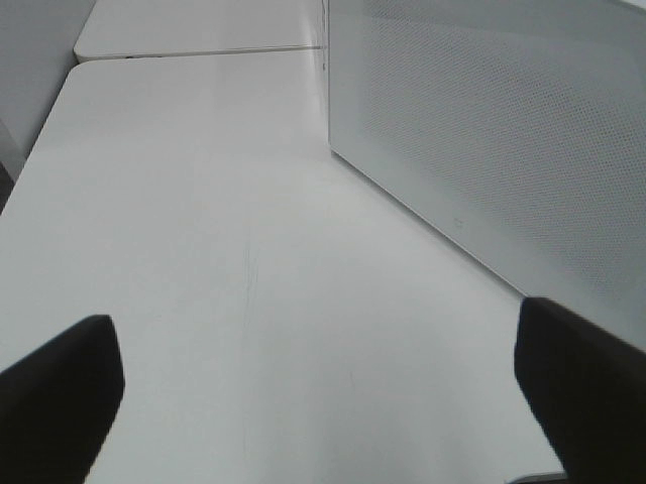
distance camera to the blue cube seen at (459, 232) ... No blue cube in view
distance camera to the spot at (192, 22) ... 773 mm
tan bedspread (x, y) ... Not in this picture
